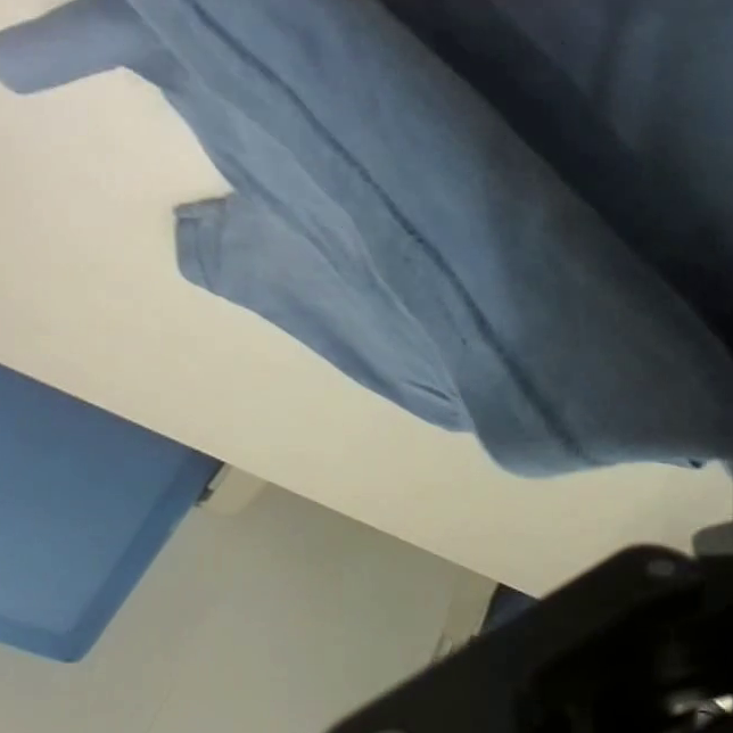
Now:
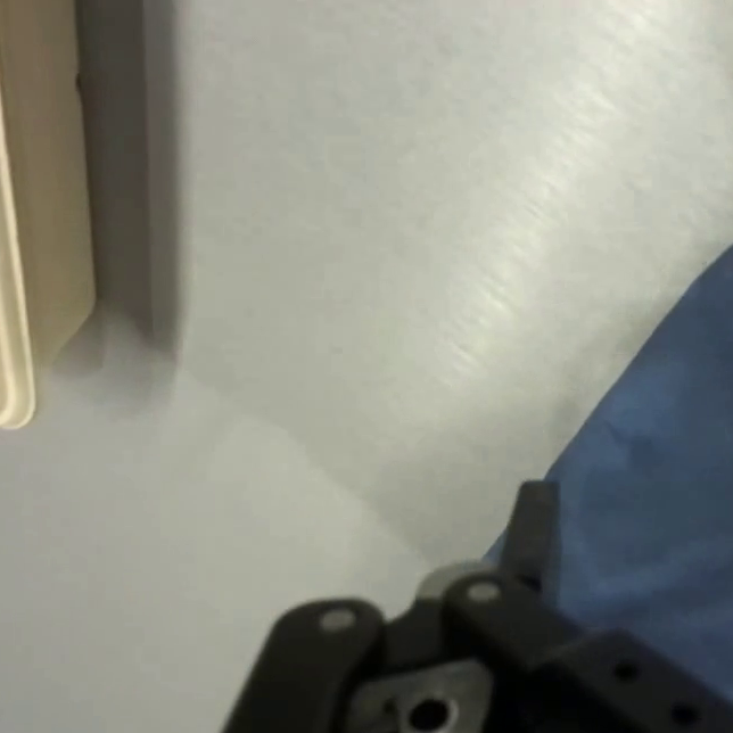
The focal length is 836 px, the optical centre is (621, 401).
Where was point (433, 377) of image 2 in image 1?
out of view
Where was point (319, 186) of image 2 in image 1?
out of view
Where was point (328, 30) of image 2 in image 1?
out of view
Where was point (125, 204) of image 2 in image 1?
out of view
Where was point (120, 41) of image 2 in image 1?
out of view
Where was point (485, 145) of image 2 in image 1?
out of view
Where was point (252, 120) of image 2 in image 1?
out of view
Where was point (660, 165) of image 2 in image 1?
out of view
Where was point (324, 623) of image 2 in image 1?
on the gripper
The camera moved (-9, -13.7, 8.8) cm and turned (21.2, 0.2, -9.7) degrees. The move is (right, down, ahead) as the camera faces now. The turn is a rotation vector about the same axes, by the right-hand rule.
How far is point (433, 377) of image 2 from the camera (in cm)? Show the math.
In image 1: out of view, so can't triangulate
Depth by eye ≈ 27.0 cm
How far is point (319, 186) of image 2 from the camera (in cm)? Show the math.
In image 1: out of view, so can't triangulate
Depth by eye ≈ 25.4 cm
